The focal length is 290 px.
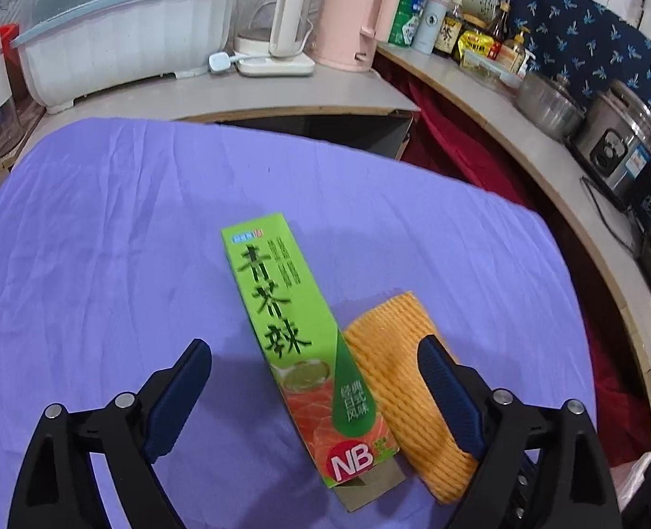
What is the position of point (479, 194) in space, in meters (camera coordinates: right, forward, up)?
(0.177, 0.288, 0.078)

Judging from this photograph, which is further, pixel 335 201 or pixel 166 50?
pixel 166 50

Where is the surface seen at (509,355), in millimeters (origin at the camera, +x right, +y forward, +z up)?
(146, 185, -72)

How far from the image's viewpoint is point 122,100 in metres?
0.315

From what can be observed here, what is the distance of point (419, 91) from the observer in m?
0.504

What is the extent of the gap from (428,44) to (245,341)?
0.832 meters

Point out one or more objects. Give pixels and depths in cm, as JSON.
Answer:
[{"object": "green carton", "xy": [306, 353], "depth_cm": 13.2}]

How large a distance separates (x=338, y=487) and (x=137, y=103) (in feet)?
1.640

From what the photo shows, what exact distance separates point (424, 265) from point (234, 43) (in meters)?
0.509

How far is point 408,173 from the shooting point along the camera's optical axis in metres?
0.271

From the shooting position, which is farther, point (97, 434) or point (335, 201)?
point (335, 201)

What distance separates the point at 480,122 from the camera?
0.392 m

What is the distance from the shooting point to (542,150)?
1.292ft

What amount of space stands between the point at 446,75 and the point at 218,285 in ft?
2.067

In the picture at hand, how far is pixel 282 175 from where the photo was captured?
22.9cm

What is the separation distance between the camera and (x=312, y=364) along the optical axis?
0.129 m

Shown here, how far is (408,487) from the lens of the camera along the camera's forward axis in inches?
4.86

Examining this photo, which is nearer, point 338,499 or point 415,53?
point 338,499
